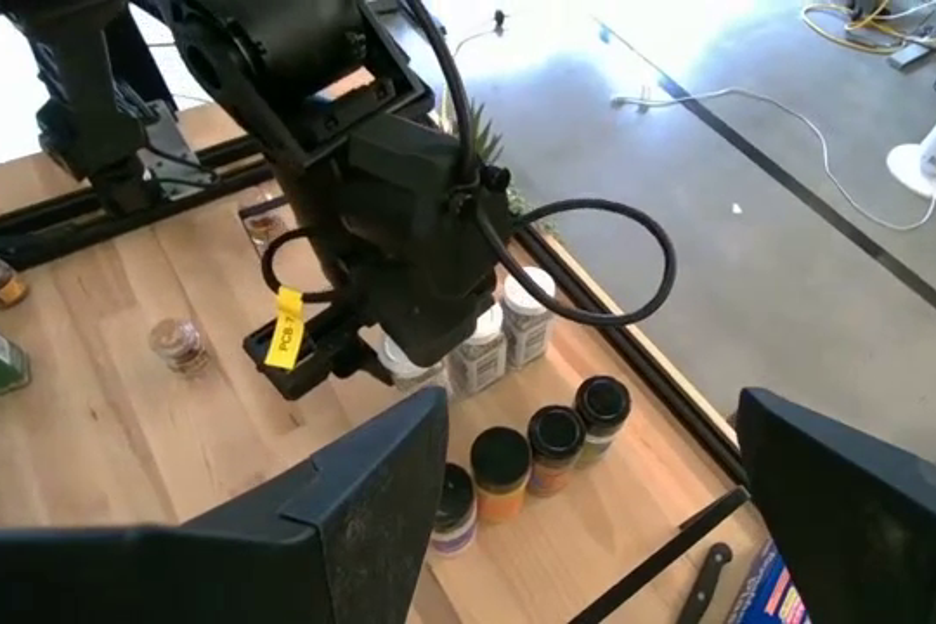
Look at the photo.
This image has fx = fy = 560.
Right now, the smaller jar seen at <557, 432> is 12.6 inches from the gripper tips.
